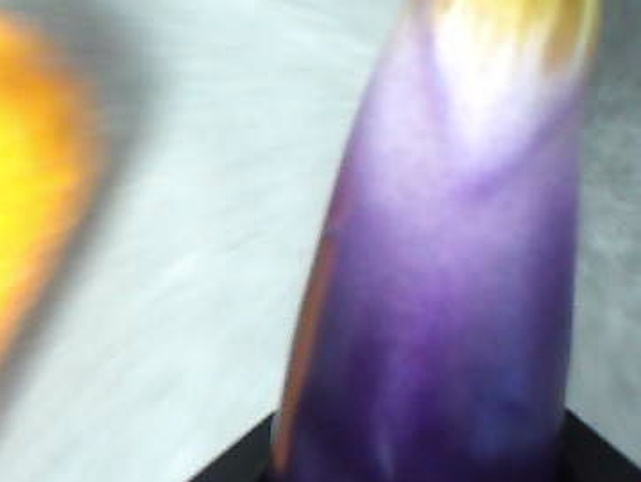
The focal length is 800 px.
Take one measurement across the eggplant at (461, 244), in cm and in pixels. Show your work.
Physical size ≈ 2.9 cm
Endpoints: (321, 235), (574, 252)
Apparent size = √((574 - 321)² + (252 - 235)²) = 254 px
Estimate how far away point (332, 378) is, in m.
0.083
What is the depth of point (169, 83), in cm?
15.1
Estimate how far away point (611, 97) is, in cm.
13.8
